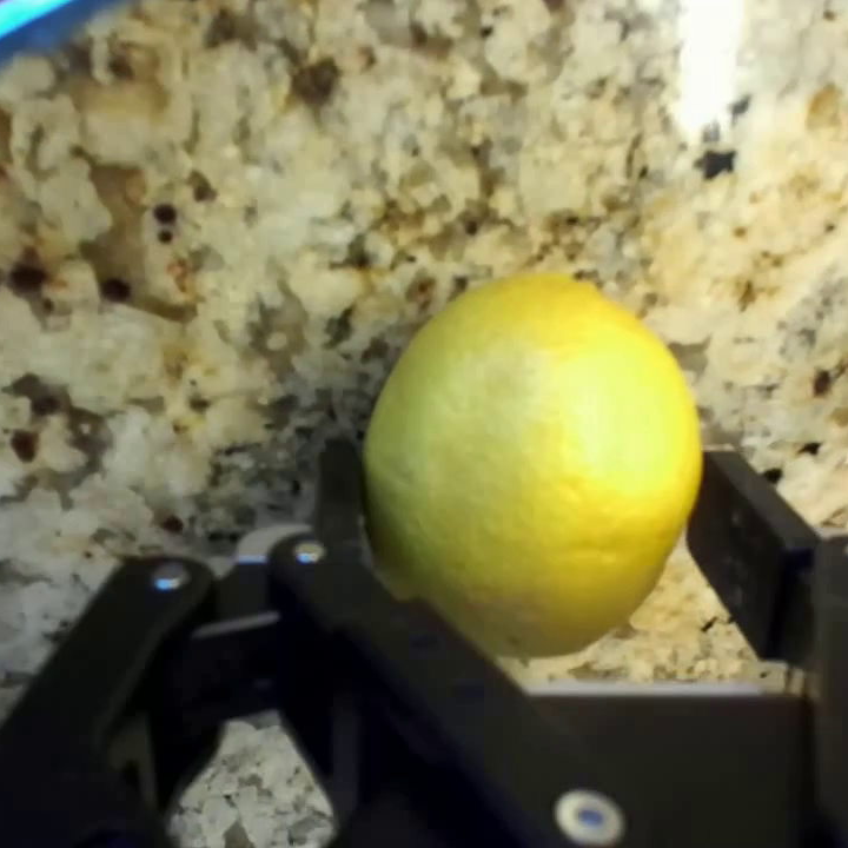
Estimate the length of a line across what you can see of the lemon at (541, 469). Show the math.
Real span ≈ 5.4 cm
Endpoints: (392, 372), (669, 552)
Span in pixels = sqrt((669 - 392)^2 + (552 - 372)^2) = 330 px
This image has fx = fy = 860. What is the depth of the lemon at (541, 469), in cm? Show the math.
Distance from the camera = focal length * real span / span in pixels = 860 * 5.4 / 330 = 14.1 cm
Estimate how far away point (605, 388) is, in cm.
13.3
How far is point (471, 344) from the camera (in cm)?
13.9
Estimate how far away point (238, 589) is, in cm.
12.1
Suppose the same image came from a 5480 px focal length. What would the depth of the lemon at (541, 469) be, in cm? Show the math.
Distance from the camera = focal length * real span / span in pixels = 5480 * 5.4 / 330 = 89.7 cm
